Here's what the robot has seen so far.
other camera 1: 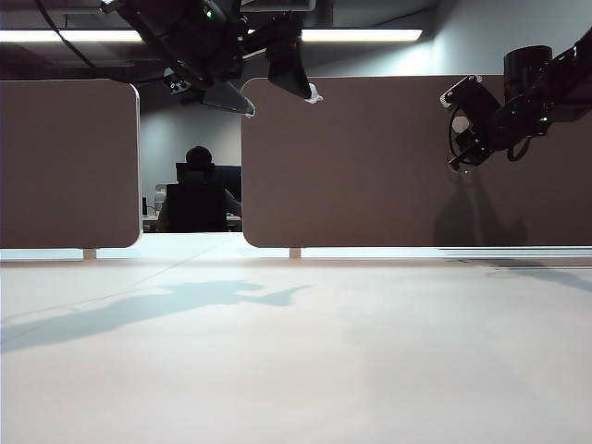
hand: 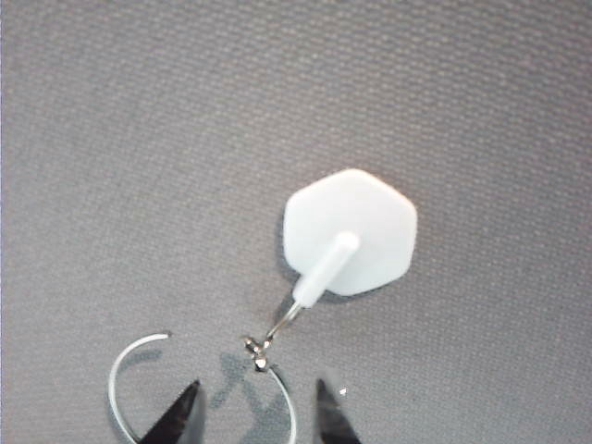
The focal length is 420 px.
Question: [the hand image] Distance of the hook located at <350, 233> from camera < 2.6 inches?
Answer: No

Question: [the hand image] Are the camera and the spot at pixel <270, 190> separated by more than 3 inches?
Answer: Yes

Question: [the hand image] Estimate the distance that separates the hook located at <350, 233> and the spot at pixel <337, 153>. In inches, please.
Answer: Roughly 0.7 inches

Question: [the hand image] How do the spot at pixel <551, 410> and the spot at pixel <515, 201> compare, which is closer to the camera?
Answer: The spot at pixel <515, 201>

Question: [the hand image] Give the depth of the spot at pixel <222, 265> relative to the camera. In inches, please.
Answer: Roughly 4.1 inches

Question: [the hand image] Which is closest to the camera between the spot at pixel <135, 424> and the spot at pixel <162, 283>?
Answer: The spot at pixel <162, 283>

